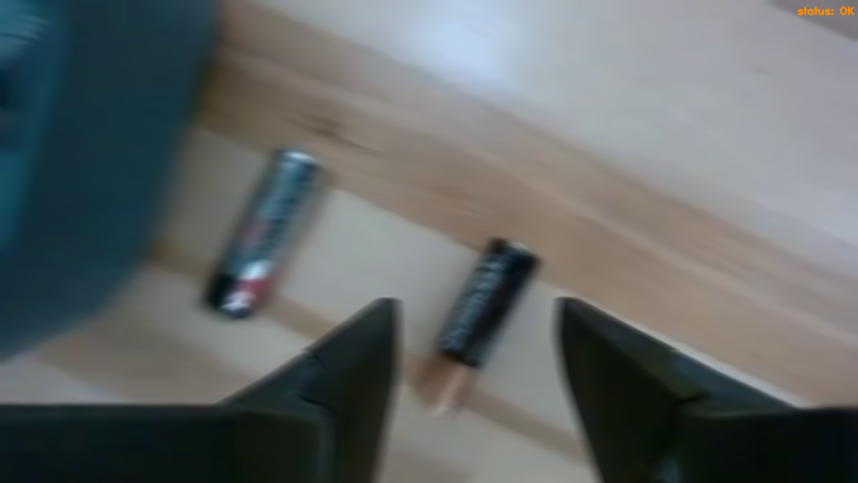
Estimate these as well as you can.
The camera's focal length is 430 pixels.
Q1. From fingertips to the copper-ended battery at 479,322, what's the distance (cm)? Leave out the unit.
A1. 0.6

